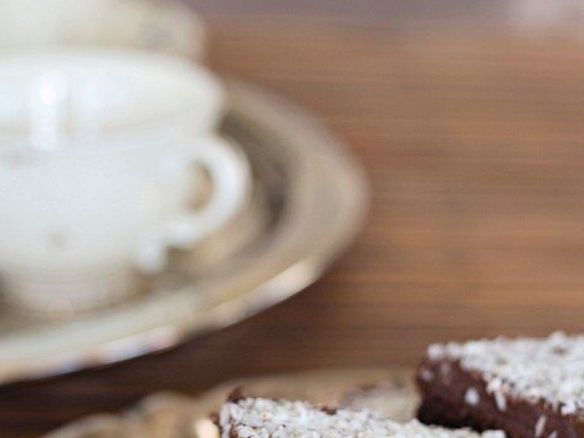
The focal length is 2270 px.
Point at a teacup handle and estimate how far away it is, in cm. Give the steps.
Pixel: (209, 212)
Edge pixels: (148, 273), (240, 151)
Span in pixels = √((240 − 148)² + (273 − 151)²) = 153 px
Real span ≈ 4.2 cm
Depth = focal length × real span / span in pixels = 2270 × 4.2 / 153 = 62.3 cm
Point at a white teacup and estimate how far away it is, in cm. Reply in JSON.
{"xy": [70, 166], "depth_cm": 59.1}
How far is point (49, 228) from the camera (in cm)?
59.9
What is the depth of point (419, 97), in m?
0.835
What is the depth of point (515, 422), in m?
0.455
